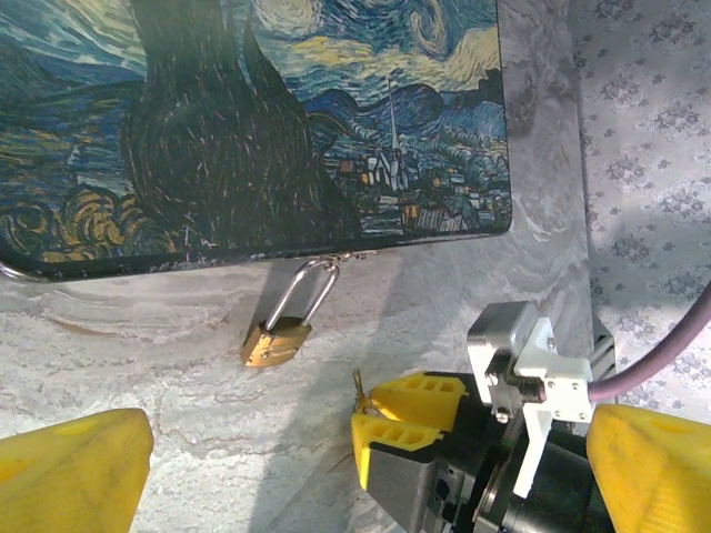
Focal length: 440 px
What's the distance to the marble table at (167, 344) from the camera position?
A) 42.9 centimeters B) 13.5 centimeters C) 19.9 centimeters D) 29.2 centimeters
C
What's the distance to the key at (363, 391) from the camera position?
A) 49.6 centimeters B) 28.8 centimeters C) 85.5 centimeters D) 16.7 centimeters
B
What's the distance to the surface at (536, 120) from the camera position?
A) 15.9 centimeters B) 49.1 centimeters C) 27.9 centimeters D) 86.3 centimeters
B
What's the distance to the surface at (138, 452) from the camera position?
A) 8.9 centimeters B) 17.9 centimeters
A
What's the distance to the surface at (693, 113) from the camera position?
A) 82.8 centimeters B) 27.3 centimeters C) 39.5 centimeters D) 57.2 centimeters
D
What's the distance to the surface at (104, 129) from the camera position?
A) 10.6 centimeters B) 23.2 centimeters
A
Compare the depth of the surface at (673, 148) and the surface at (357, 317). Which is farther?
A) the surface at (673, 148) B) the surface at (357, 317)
A
